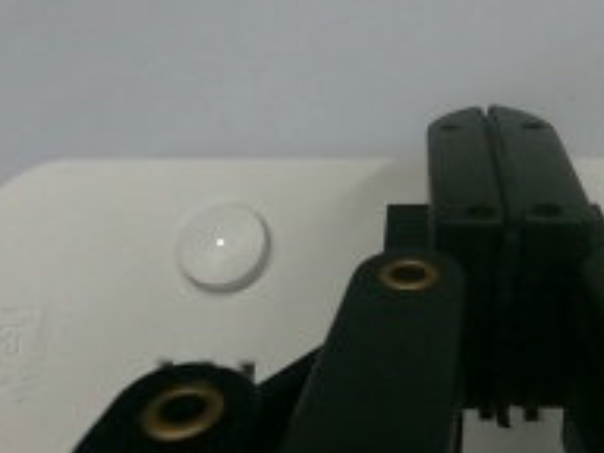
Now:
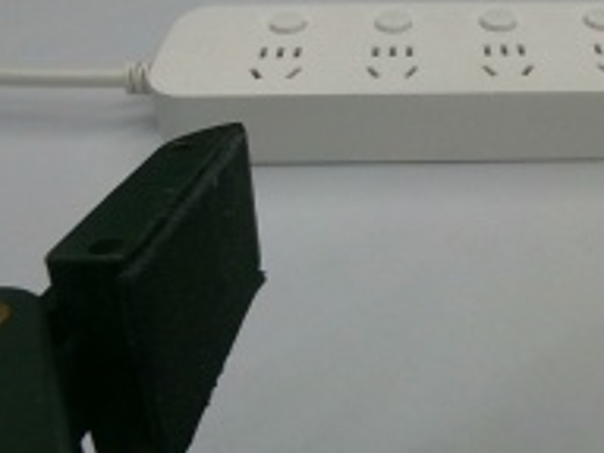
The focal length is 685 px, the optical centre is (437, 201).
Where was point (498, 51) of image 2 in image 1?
out of view
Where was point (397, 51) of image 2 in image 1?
hidden
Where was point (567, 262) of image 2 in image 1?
out of view
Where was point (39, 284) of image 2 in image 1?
out of view
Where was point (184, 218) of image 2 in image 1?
on the gripper
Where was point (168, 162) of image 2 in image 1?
on the gripper
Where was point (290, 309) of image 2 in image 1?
out of view
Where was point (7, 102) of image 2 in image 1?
out of view
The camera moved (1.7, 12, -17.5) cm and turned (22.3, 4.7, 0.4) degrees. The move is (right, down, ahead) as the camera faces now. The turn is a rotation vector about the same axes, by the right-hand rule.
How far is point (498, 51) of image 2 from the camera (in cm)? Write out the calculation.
In image 1: out of view, so can't triangulate
Depth ≈ 26.2 cm
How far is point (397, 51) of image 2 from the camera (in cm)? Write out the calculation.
In image 1: hidden, so can't triangulate
Depth ≈ 26.1 cm
